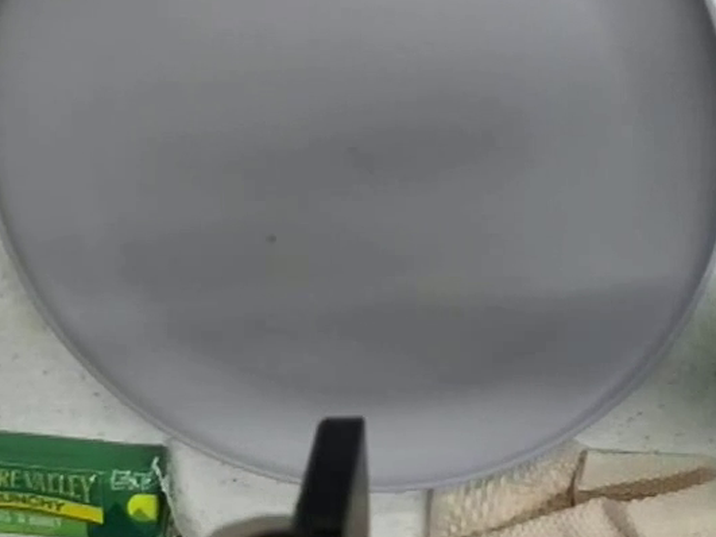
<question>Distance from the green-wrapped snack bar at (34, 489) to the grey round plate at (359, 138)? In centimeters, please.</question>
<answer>Looks like 20.0 cm.</answer>
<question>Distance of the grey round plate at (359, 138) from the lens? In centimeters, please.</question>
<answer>It's roughly 36.2 cm from the lens.</answer>
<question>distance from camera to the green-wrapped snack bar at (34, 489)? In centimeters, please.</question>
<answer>Depth: 41.6 cm.</answer>
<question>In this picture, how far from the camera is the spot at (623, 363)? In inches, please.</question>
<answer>It's roughly 14.8 in from the lens.</answer>
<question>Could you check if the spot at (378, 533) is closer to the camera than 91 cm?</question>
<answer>yes</answer>
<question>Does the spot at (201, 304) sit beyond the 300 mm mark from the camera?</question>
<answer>yes</answer>
